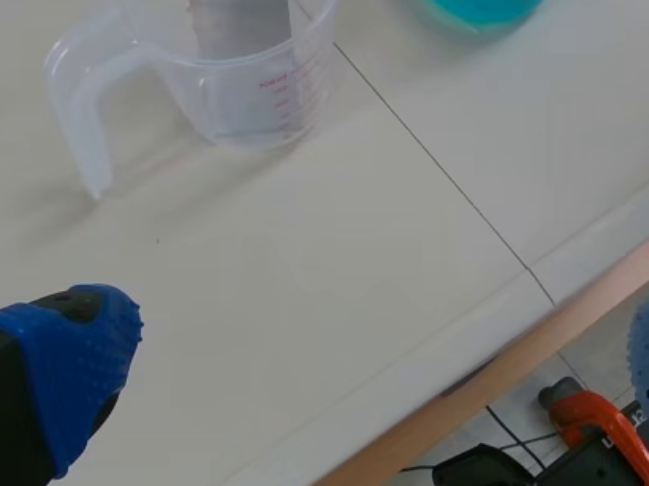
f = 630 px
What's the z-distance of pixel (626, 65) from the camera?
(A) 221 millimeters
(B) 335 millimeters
B
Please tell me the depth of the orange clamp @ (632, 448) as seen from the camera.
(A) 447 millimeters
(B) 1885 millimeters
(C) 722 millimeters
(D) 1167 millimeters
A
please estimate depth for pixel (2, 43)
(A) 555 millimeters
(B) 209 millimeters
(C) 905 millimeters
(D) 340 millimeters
D
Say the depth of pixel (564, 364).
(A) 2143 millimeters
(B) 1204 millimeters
B
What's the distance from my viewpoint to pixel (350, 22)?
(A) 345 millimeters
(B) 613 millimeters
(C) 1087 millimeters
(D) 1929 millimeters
A
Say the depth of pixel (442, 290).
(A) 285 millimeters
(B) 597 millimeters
A
